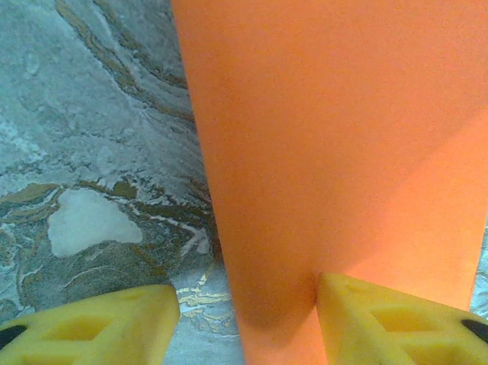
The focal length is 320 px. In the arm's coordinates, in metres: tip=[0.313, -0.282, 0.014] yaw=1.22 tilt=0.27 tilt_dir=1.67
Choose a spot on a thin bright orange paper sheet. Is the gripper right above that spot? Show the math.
Thin bright orange paper sheet: at (338, 91)
Where the gripper would land: (238, 291)
Error right in the picture ≈ 0.026 m
Error up in the picture ≈ 0.057 m
Picture right, in the arm's axes = (cos(yaw), sin(yaw)) = (cos(1.22), sin(1.22)) = (0.344, 0.939)
Picture up, in the arm's axes = (-sin(yaw), cos(yaw)) = (-0.939, 0.344)
Move = error right × picture right + error up × picture up = 0.026 × (0.344, 0.939) + 0.057 × (-0.939, 0.344) = (-0.045, 0.044) m
Goal = tip + move = (0.313, -0.282) + (-0.045, 0.044) = (0.268, -0.238) m
Length of the move = √((-0.045)² + 0.044²) = 0.063 m
Lined up (within 0.02 m)? 0.063 ≥ 0.02, so no
